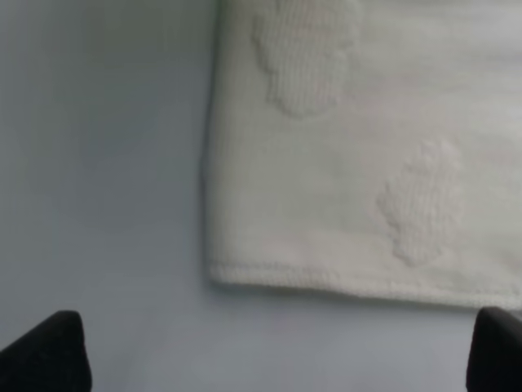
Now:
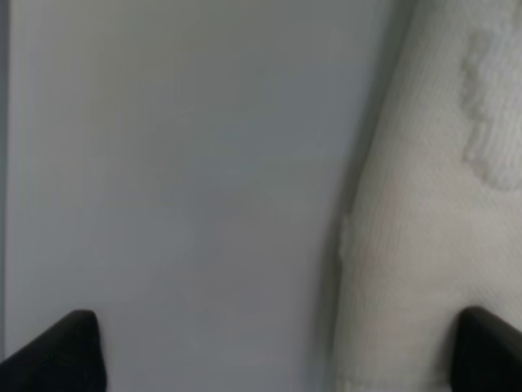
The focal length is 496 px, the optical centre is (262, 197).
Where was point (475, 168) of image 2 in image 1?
[278, 107]
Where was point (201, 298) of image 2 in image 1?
[123, 225]
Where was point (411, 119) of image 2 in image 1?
[233, 80]
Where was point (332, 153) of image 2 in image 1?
[193, 112]
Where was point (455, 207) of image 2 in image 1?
[271, 134]
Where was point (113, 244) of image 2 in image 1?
[59, 192]
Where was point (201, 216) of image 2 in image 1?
[114, 165]
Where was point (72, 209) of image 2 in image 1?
[30, 171]
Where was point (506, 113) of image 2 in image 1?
[289, 68]
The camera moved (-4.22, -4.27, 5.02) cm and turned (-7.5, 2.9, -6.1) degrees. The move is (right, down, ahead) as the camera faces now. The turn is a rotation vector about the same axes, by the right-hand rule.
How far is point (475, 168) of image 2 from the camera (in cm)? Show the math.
In image 1: (278, 107)
Lens distortion: small
With the camera's turn undone = (278, 107) rotated by (7.5, -2.9, 6.1) degrees = (266, 39)
Shift in x = 266 - 475 = -209 px
Pixels from centre = 266 - 262 = 4 px
Depth = (focal length × move right - pixels from centre × move ahead) / shift = (496 × (-4.22) - 4 × 5.02) / (-209) = (-2093.12 - 20.08) / (-209) = -2113.2 / (-209) = 10.1 cm
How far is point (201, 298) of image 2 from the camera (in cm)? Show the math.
In image 1: (123, 225)
Lens distortion: small
With the camera's turn undone = (123, 225) rotated by (7.5, -2.9, 6.1) degrees = (96, 143)
Shift in y = 143 - 298 = -155 px
Pixels from centre = 143 - 197 = -54 px
Depth = (focal length × move down - pixels from centre × move ahead) / shift = (496 × (-4.27) - (-54) × 5.02) / (-155) = (-2117.92 - (-271.08)) / (-155) = -1846.84 / (-155) = 11.9 cm
